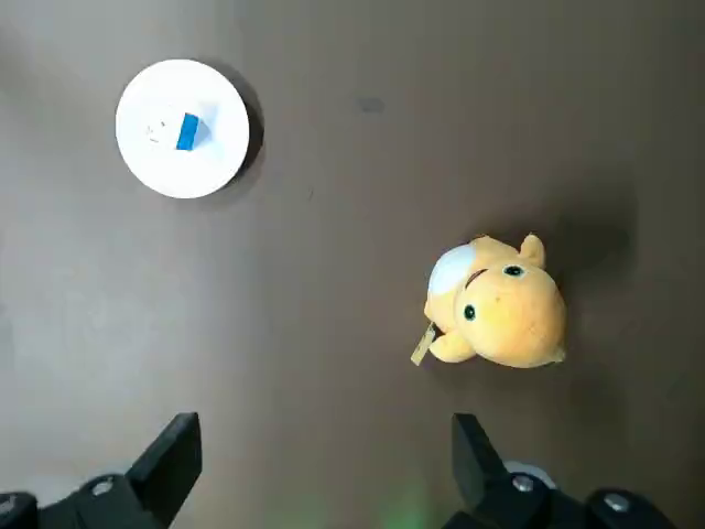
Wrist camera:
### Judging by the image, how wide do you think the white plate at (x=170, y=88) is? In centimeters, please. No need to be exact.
~18 centimeters

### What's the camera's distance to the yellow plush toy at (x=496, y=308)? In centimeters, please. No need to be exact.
~42 centimeters

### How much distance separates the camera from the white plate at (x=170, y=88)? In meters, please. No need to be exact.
~0.58 meters

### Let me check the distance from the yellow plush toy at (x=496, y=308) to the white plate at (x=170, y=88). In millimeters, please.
~512 millimeters

